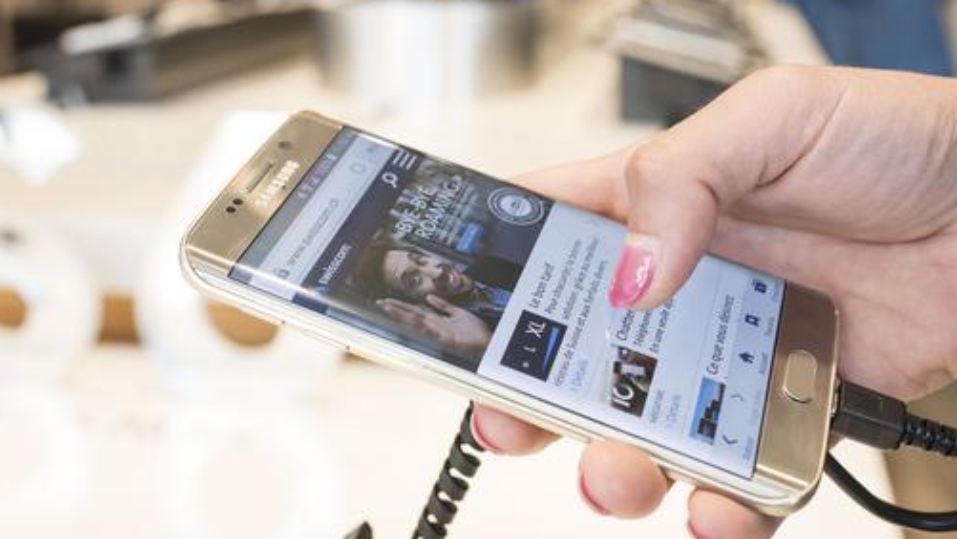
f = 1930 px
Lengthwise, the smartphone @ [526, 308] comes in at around 137 mm.
